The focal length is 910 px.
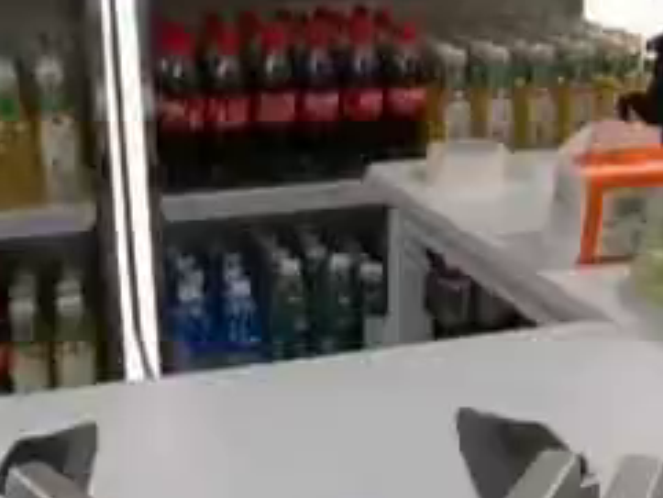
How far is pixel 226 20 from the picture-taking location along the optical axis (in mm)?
1407

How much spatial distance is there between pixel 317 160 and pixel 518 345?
799mm

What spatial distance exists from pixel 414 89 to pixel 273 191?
0.28m

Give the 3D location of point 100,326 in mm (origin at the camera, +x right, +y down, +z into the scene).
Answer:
(-365, 120, 1410)

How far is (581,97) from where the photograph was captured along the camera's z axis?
153.5 centimetres

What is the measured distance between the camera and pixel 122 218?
1.22m

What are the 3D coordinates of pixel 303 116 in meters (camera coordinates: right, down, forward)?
(-0.045, -0.203, 1.406)

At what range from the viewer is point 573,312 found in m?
0.80

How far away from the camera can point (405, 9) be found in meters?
1.76

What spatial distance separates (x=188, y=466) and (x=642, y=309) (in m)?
0.42

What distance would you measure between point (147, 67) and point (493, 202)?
0.49 metres

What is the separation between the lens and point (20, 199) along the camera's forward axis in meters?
1.31

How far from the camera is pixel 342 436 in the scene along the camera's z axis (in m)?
0.55

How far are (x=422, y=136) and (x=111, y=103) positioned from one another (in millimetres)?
528

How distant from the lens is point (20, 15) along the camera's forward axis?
1.58 m

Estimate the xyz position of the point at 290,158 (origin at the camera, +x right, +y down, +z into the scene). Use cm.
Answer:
(-6.8, -14.2, 143.0)

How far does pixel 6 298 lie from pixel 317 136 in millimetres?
548

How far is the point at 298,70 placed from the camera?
4.596 feet
